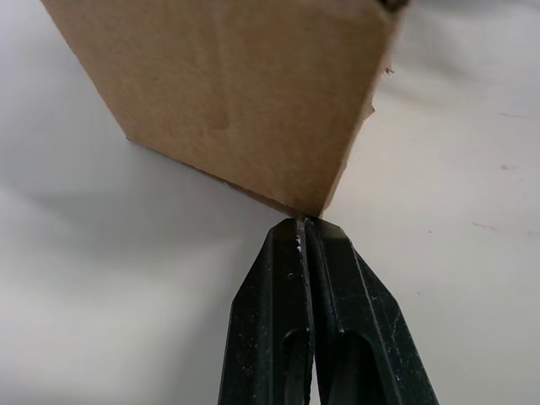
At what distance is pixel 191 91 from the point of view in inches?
2.84

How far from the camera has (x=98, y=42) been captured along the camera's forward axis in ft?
0.23

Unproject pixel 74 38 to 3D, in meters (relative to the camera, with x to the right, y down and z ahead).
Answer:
(-0.043, -0.036, 0.072)

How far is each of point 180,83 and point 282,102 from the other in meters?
0.02

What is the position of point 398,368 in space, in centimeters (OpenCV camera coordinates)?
(2.1, 2.8, 5.4)

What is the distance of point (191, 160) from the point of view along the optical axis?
0.327ft

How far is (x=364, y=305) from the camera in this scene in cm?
6.1

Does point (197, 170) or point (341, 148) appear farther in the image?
point (197, 170)

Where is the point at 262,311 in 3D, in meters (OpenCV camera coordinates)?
(-0.001, 0.020, 0.062)

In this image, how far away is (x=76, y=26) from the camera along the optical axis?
0.07m

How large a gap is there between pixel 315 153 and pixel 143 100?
0.05 metres

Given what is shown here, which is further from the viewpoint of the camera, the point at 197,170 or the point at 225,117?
the point at 197,170

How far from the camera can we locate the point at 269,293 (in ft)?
0.21

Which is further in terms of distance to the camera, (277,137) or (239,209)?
(239,209)

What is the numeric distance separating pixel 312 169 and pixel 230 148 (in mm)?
22

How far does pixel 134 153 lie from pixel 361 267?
80 mm

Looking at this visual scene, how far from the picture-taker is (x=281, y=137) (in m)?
0.07

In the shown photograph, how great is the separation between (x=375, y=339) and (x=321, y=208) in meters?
0.04

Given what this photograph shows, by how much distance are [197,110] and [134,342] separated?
0.06m

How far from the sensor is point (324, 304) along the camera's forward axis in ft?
0.21

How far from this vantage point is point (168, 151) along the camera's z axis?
0.10 m
